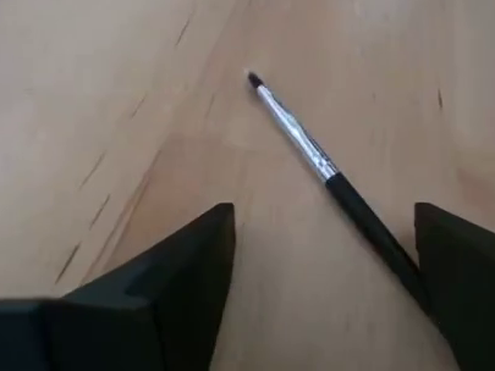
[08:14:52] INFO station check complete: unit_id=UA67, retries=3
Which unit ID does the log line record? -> The log line records the unit ID UA67.
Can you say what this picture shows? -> A thin brush with a black handle and silver metal collar lies on a light wooden surface, with dark gripper fingers at the bottom of the frame.
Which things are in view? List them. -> A thin brush, a wooden surface, dark gripper fingers
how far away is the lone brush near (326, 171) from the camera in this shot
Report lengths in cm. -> The depth of the lone brush near (326, 171) is 11.9 cm.
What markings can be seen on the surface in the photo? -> The pale wood has short, dark streaks scattered across it.
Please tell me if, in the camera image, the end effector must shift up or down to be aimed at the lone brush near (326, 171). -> In the wrist camera image, pointing straight at the lone brush near (326, 171) requires the gripper to move up.
